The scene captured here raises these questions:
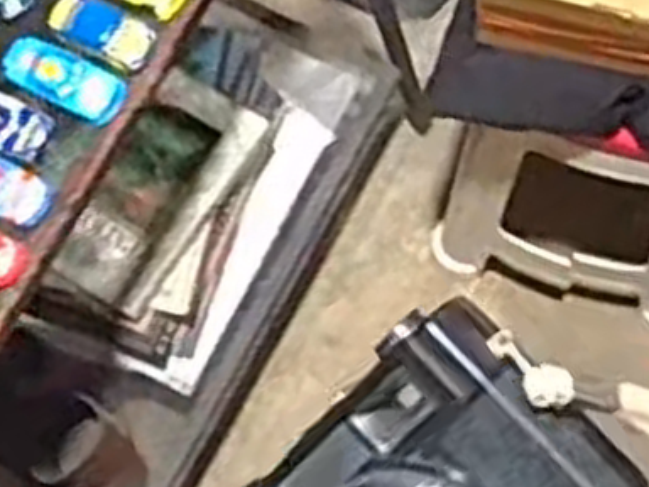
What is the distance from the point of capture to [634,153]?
1.053 meters

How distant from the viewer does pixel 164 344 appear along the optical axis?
4.208 feet

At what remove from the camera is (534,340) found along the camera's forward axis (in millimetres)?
1520

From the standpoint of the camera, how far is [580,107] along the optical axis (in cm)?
103.1

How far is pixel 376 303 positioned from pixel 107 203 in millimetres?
398

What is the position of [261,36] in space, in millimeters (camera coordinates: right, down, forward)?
(-64, -220, 1337)

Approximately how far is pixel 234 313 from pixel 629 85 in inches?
21.25

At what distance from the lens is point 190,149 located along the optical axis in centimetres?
126.8

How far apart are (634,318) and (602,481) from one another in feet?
4.000

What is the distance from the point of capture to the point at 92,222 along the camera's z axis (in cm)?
124.8

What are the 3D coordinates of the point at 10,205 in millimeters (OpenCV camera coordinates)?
(-206, -26, 871)

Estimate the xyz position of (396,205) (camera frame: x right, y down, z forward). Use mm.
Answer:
(91, -47, 1542)

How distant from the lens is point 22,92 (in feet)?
2.940

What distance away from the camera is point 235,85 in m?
1.314

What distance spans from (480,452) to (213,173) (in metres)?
0.981

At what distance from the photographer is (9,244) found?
34.39 inches
